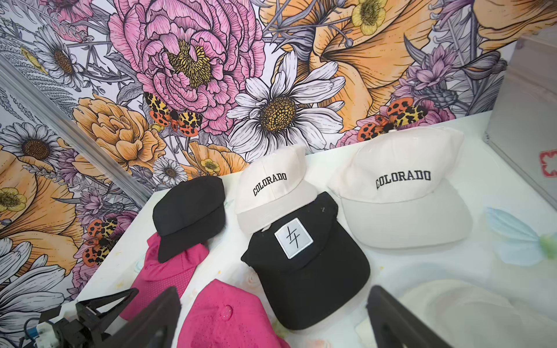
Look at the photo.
### Picture this frame reflected across its vertical center line. On which side of the black cap near (310, 283), right or left, does the hot pink cap near (173, 273) land?
right

### Which direction word would guide someone correctly about where the hot pink cap near (173, 273) is relative to the black cap near (310, 283), left or right?
left

